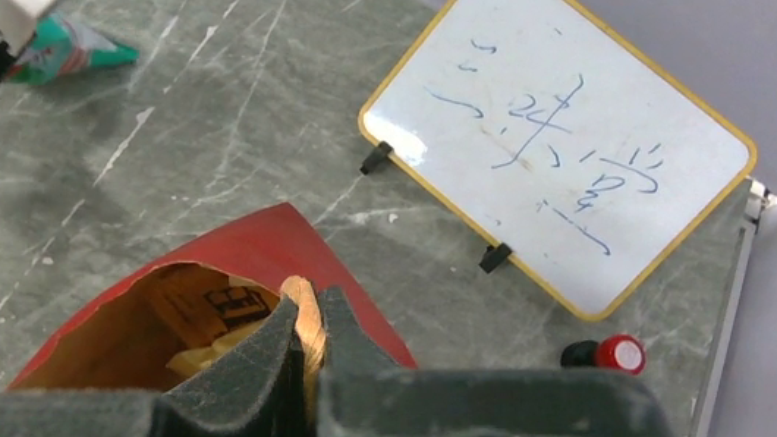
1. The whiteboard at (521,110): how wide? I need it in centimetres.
21.1 centimetres
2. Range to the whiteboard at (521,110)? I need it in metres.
0.525 metres
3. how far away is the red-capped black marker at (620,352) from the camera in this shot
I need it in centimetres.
47.0 centimetres
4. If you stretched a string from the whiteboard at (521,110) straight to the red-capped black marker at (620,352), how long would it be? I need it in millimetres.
226 millimetres
